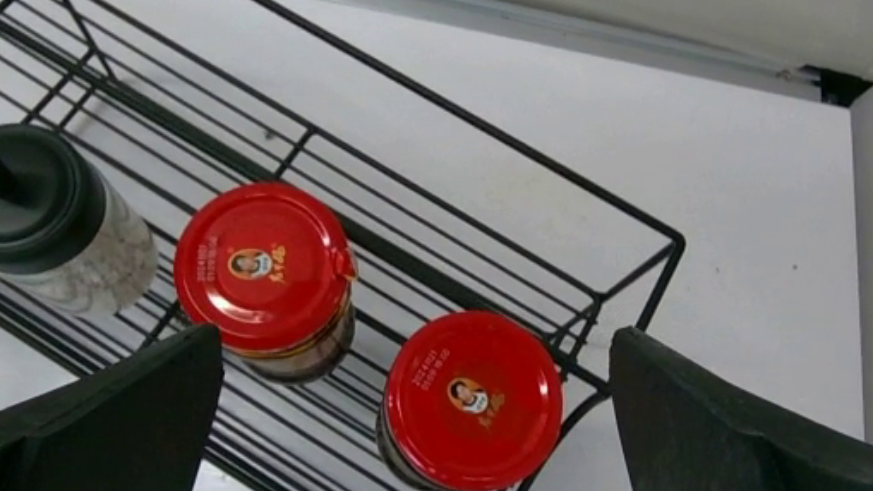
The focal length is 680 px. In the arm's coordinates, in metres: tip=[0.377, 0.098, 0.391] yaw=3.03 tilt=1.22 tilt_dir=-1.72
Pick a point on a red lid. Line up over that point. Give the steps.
Red lid: pixel (475, 387)
Where the gripper would land: (399, 402)
Offset right in the image ≈ 0.027 m
Offset up in the image ≈ 0.006 m
Image right, in the arm's axes = (cos(yaw), sin(yaw)) = (cos(3.03), sin(3.03)) = (-0.994, 0.111)
Image up, in the arm's axes = (-sin(yaw), cos(yaw)) = (-0.111, -0.994)
Move = offset right × image right + offset up × image up = 0.027 × (-0.994, 0.111) + 0.006 × (-0.111, -0.994) = (-0.028, -0.003) m
Goal = tip + move = (0.377, 0.098) + (-0.028, -0.003) = (0.349, 0.095) m
Length of the move = √((-0.028)² + (-0.003)²) = 0.028 m
Lined up before the move (within 0.02 m)? 0.028 ≥ 0.02, so no
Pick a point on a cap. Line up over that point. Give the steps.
Cap: pixel (18, 200)
Where the gripper would land: (399, 402)
Offset right in the image ≈ -0.159 m
Offset up in the image ≈ 0.081 m
Image right, in the arm's axes = (cos(yaw), sin(yaw)) = (cos(3.03), sin(3.03)) = (-0.994, 0.111)
Image up, in the arm's axes = (-sin(yaw), cos(yaw)) = (-0.111, -0.994)
Move = offset right × image right + offset up × image up = -0.159 × (-0.994, 0.111) + 0.081 × (-0.111, -0.994) = (0.149, -0.098) m
Goal = tip + move = (0.377, 0.098) + (0.149, -0.098) = (0.526, 0.000) m
Length of the move = √(0.149² + (-0.098)²) = 0.178 m
Lined up before the move (within 0.02 m)? 0.178 ≥ 0.02, so no
